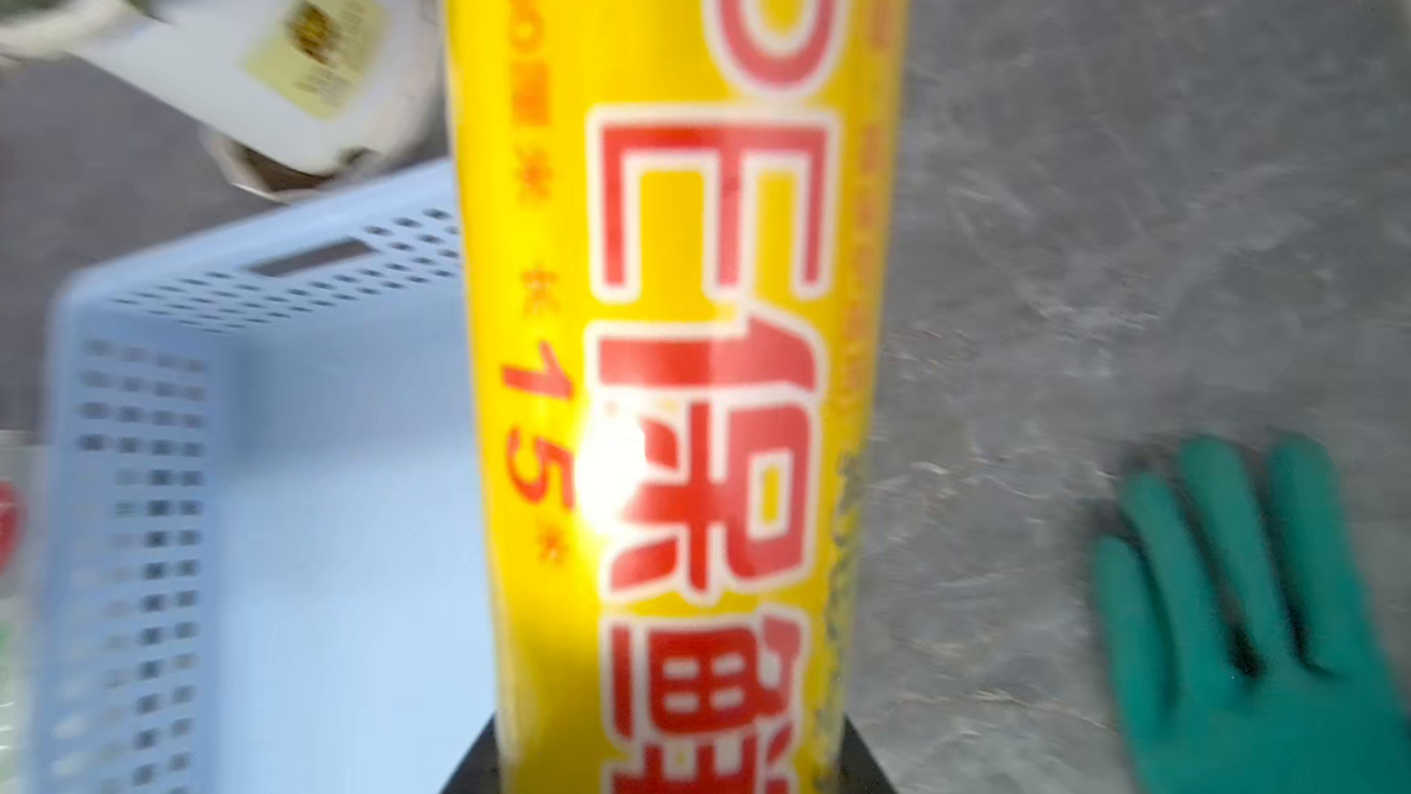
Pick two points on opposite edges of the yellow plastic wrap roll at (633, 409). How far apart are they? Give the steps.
Real size ≈ 3.8 cm
Edges: (477, 409), (870, 409)
Size in pixels = 870 - 477 = 393 px
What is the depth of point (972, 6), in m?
0.274
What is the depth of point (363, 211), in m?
0.249
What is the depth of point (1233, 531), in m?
0.207
